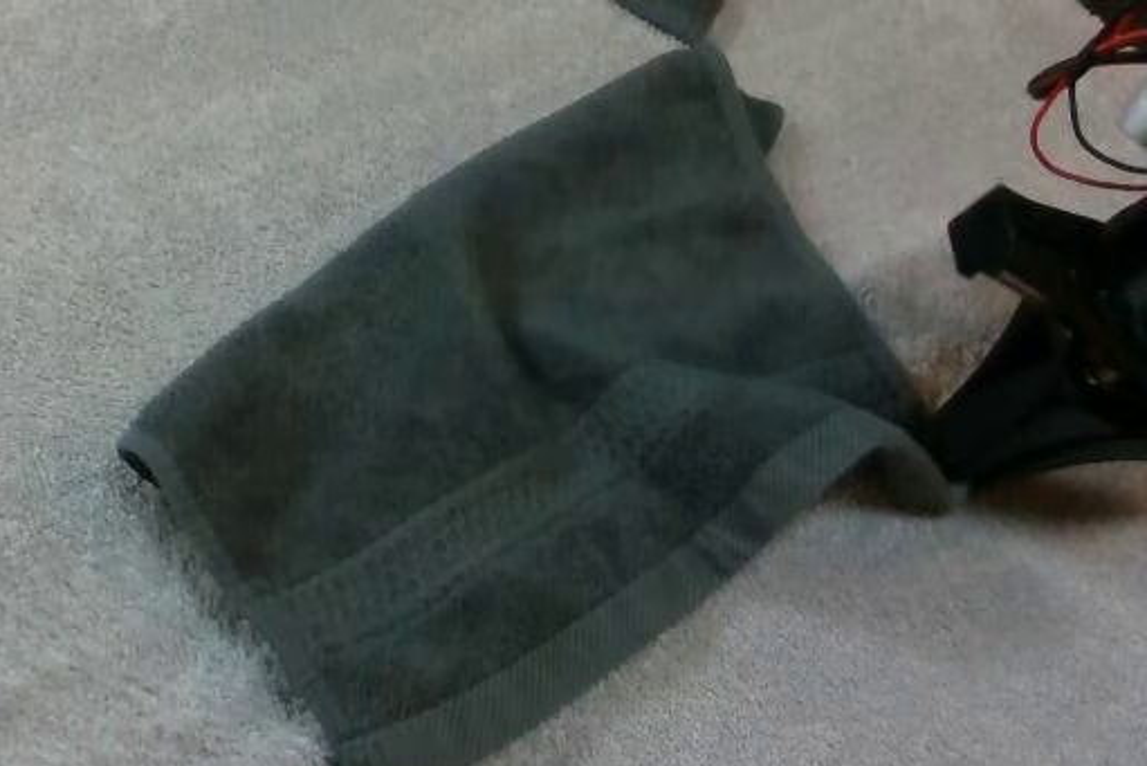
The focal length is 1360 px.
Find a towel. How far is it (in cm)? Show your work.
Location: (490, 450)
Endpoints: (406, 202), (648, 641)
Apparent size = sqrt((648 - 406)^2 + (641 - 202)^2) = 501 px
Actual size ≈ 16.1 cm
Distance from the camera = focal length * actual size / apparent size = 1360 * 16.1 / 501 = 43.7 cm
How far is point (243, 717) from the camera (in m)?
0.357
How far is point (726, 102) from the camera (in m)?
0.487
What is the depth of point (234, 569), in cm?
37.6
